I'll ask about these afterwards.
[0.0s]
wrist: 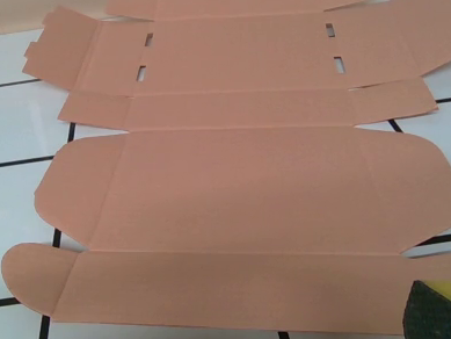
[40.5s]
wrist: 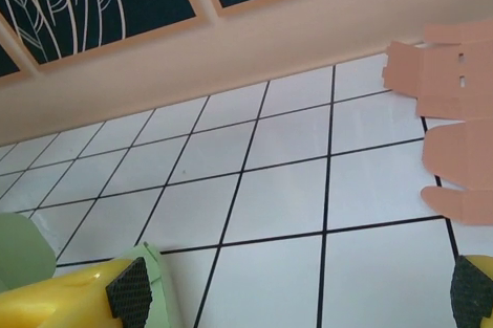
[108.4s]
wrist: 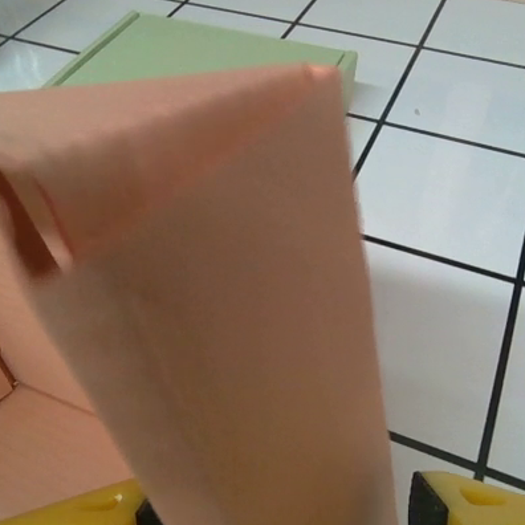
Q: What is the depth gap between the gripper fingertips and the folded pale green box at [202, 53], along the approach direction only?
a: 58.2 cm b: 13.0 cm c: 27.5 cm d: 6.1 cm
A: c: 27.5 cm
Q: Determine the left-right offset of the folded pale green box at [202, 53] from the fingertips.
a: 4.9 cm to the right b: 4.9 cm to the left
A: b: 4.9 cm to the left
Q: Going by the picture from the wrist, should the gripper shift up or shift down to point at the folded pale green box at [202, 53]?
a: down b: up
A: b: up
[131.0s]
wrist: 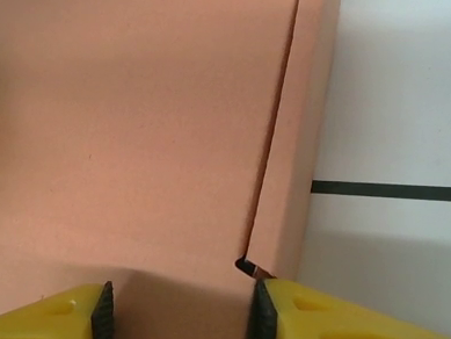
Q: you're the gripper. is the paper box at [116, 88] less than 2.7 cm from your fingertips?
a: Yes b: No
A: b: No
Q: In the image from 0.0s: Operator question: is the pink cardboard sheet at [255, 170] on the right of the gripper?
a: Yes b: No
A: a: Yes
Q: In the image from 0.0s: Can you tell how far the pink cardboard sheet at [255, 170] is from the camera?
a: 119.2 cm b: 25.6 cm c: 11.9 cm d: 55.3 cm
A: b: 25.6 cm
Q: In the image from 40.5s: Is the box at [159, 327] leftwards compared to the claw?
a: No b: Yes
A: b: Yes
